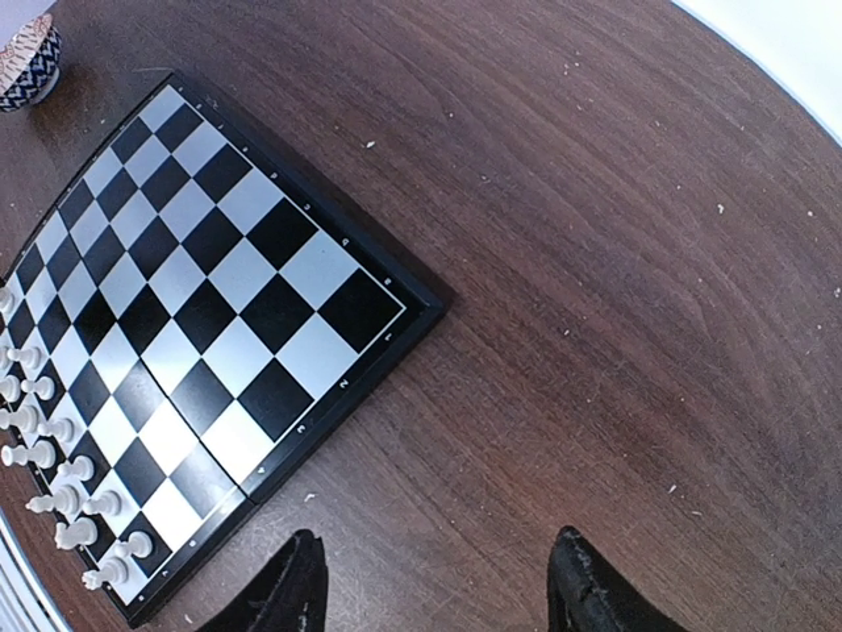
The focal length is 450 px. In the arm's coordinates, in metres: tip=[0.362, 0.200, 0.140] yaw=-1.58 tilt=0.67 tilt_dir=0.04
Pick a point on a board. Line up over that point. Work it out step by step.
Board: pixel (199, 303)
Spot straight below the gripper: (446, 483)
Error right in the image ≈ -0.134 m
Error up in the image ≈ 0.094 m
Image right, in the arm's axes = (cos(yaw), sin(yaw)) = (cos(-1.58), sin(-1.58)) = (-0.009, -1.000)
Image up, in the arm's axes = (-sin(yaw), cos(yaw)) = (1.000, -0.009)
Move = error right × image right + error up × image up = -0.134 × (-0.009, -1.000) + 0.094 × (1.000, -0.009) = (0.095, 0.133) m
Target = tip + move = (0.362, 0.200) + (0.095, 0.133) = (0.457, 0.333) m
Distance to move = √(0.095² + 0.133²) = 0.163 m
Lined up before moving (within 0.02 m)? 0.163 ≥ 0.02, so no
